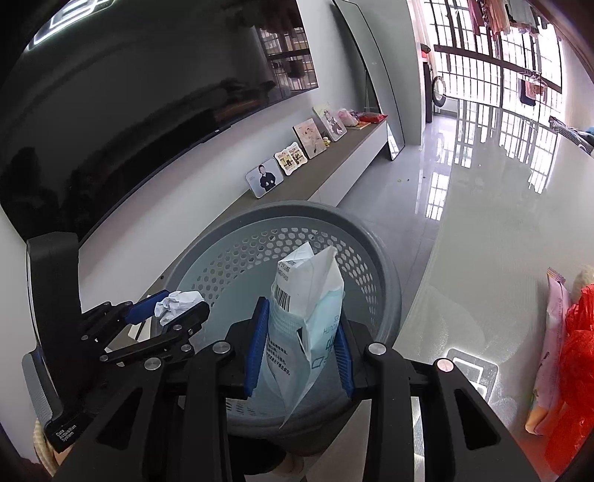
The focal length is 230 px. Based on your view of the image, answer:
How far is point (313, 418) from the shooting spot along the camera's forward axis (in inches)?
4.63

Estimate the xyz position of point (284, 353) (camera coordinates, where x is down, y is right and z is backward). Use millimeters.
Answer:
(46, -6, -97)

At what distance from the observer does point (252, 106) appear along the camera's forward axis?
789 millimetres

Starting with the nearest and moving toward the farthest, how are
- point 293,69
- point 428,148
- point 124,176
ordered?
point 124,176 < point 293,69 < point 428,148

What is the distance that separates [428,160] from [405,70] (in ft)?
2.90

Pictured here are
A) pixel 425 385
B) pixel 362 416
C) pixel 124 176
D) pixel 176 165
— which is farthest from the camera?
pixel 176 165

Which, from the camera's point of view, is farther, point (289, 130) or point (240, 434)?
point (289, 130)

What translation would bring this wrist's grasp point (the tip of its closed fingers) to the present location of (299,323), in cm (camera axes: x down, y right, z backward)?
(-0.8, -0.1, 3.9)

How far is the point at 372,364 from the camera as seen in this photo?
2.76 inches

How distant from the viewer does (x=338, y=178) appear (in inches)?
42.85

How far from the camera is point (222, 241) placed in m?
0.33

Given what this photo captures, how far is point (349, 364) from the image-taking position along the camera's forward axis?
0.237 feet

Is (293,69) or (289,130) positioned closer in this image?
(293,69)

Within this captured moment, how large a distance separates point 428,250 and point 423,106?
168.3 cm

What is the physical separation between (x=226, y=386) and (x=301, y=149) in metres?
1.20

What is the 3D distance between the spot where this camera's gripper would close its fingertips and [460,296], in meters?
0.12

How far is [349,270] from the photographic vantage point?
0.930 feet

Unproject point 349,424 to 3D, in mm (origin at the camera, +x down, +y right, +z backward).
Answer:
(103, 31, -107)

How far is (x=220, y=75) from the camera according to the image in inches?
24.39

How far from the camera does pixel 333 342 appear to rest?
0.10m

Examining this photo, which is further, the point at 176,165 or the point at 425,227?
the point at 425,227

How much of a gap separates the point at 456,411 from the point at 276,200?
94.7 centimetres

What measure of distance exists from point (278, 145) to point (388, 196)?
80.5cm

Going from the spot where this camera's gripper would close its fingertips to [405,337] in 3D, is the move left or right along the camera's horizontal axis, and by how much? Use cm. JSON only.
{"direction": "right", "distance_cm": 7.2}

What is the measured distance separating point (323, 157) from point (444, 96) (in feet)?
9.35

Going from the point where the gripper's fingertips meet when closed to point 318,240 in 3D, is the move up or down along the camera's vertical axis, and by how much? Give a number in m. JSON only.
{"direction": "up", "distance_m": 0.054}

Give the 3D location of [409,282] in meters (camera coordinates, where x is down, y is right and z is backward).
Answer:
(0.137, 0.525, -0.980)
